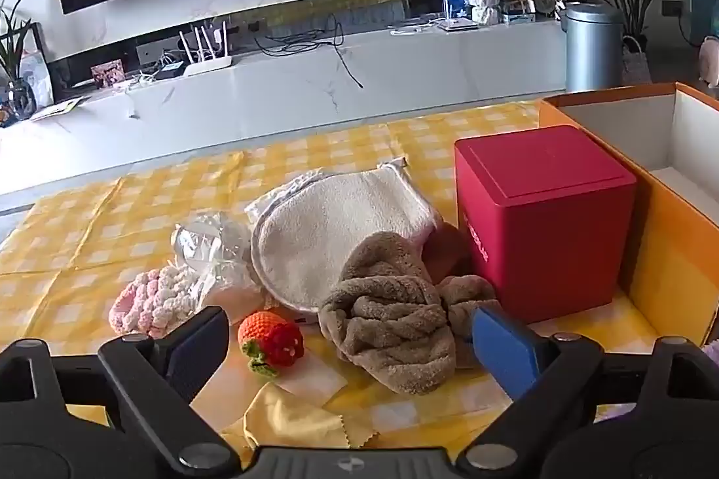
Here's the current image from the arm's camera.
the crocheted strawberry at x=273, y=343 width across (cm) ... 5
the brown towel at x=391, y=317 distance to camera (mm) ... 333
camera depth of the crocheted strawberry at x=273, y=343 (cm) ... 35
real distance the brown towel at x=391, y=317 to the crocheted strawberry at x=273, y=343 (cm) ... 9
